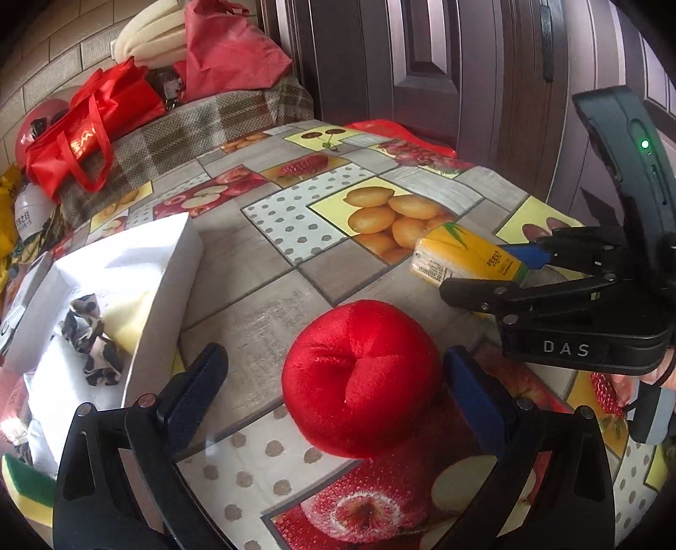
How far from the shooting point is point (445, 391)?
0.390ft

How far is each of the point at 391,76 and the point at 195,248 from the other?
720mm

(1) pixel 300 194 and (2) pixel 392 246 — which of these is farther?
(1) pixel 300 194

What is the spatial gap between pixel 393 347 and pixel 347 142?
1.289 feet

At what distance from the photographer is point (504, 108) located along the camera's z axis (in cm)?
29.9

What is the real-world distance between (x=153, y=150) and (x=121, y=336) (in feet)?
1.837

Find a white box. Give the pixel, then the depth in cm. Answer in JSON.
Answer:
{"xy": [165, 271], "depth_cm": 14.6}

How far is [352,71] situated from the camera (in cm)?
59.8

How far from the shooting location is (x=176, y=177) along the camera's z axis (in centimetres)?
39.7

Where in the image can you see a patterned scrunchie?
(91, 339)

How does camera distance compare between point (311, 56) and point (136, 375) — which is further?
point (311, 56)

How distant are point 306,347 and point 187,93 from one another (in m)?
0.734

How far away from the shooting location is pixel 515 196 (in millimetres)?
246

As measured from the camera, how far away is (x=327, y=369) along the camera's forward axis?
92 millimetres

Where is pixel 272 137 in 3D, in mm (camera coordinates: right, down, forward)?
(-124, -278, 458)

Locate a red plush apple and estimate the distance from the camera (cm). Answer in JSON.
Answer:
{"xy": [359, 377], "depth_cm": 8.7}

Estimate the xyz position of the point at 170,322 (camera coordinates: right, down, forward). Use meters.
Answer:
(-0.108, 0.030, 0.145)

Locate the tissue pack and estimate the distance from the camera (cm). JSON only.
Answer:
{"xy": [465, 258], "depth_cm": 14.5}

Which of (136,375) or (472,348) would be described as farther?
(472,348)

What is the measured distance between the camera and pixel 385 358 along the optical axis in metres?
0.089

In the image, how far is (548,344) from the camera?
0.236 ft
